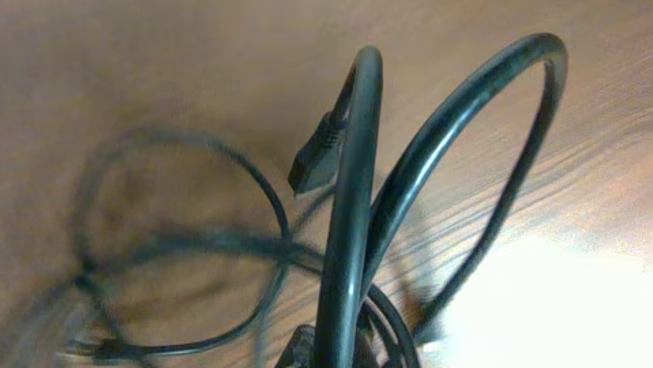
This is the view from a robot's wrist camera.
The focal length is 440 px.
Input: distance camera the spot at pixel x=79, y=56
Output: 26.0 cm
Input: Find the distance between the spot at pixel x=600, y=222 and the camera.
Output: 35.0 cm
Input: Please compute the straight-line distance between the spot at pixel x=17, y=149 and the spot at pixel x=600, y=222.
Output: 40.8 cm
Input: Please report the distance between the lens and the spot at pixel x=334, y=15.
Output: 31.1 cm
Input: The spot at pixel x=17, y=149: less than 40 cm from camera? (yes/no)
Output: yes
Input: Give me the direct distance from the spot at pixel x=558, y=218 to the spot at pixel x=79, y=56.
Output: 34.8 cm
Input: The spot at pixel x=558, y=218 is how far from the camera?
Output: 33.8 cm
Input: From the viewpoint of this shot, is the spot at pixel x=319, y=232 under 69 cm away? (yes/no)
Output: yes
